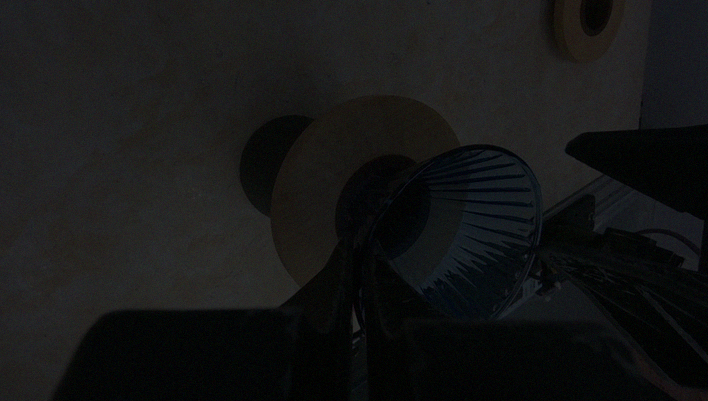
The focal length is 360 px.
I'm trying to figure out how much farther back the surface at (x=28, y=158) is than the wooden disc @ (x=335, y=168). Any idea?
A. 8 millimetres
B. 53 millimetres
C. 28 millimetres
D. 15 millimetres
B.
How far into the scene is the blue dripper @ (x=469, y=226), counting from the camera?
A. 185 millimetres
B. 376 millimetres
A.
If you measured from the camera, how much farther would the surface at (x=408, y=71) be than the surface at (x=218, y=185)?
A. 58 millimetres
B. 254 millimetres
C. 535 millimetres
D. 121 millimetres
A.
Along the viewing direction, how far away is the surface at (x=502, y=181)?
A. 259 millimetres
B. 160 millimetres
B.
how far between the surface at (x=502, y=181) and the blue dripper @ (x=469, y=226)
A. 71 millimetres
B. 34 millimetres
B.
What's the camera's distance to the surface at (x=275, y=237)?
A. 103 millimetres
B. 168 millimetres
B.
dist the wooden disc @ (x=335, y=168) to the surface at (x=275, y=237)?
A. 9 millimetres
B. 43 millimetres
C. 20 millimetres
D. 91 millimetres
B.
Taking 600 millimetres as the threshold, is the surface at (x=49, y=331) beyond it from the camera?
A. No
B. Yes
A.
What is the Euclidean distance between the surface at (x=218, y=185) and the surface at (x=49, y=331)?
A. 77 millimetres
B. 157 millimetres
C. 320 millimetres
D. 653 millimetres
B.
